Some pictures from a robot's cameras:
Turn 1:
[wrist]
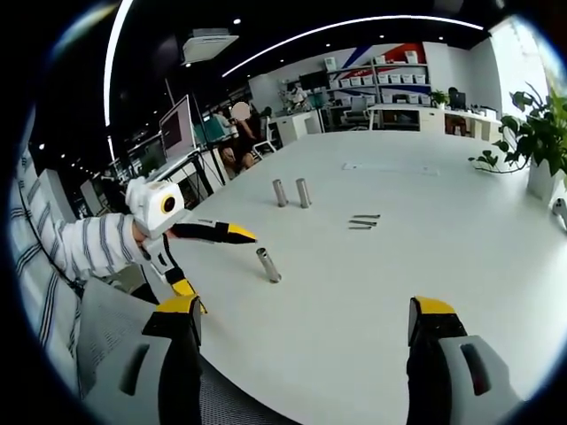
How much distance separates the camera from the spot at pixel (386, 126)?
3.83 meters.
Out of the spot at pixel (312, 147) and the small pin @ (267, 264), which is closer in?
The small pin @ (267, 264).
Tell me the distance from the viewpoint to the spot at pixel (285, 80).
4.66 meters.
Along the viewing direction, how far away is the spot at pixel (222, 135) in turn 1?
1.68 meters.
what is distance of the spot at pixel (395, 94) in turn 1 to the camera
3.45 meters.
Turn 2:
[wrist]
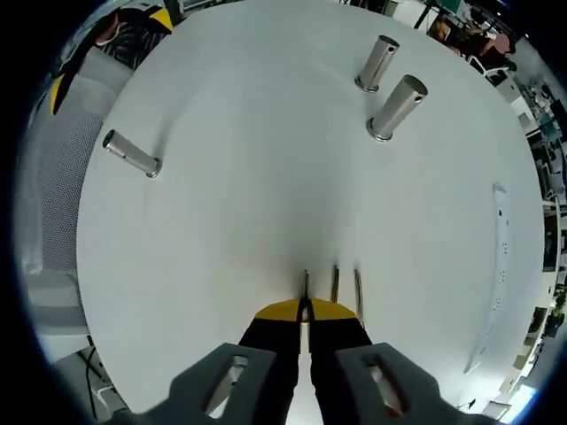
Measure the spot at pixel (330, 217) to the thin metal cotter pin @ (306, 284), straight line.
0.05 meters.
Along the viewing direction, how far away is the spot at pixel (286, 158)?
0.14 meters.
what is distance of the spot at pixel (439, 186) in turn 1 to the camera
0.36 meters.
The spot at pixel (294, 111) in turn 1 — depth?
4.00 meters.
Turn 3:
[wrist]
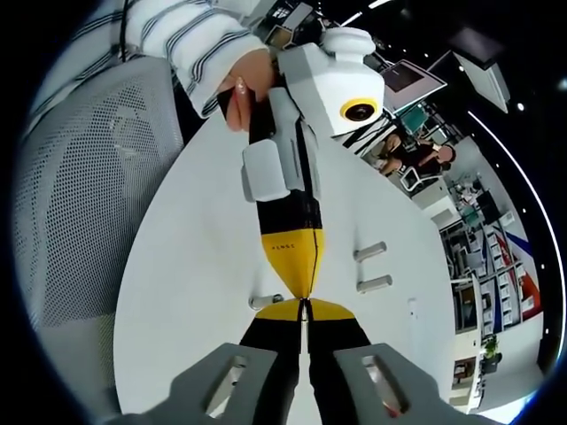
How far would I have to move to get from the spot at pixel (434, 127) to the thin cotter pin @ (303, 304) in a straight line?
5.55 meters.
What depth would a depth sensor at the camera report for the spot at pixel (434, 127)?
3.54 meters.
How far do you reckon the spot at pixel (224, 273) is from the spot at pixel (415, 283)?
0.51 meters.
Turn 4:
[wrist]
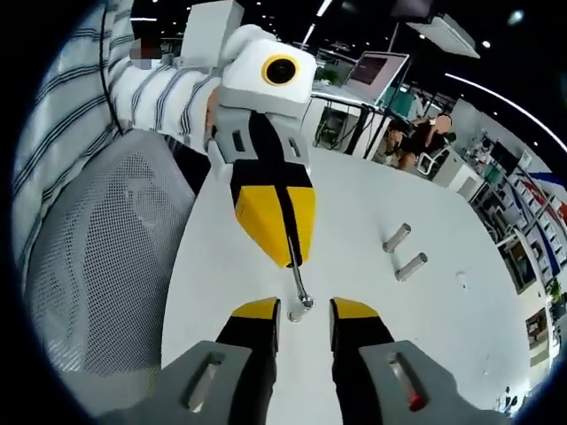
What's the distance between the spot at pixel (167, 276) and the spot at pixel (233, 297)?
0.12 meters.
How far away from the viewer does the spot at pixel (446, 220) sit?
0.48 meters.
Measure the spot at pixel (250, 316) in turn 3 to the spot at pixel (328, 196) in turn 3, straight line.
0.27 meters.
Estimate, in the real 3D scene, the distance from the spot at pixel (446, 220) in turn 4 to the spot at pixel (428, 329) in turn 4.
0.42 meters.
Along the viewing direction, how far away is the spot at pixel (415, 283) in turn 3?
0.44 meters.
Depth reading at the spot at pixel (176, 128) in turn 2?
0.13 meters.
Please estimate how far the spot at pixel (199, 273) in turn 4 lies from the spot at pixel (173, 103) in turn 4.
0.22 meters.
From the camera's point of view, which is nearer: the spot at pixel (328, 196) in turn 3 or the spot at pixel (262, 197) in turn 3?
The spot at pixel (262, 197) in turn 3.
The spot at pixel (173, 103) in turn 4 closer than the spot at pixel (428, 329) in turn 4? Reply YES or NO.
YES.
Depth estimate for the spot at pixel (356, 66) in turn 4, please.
0.63 meters.
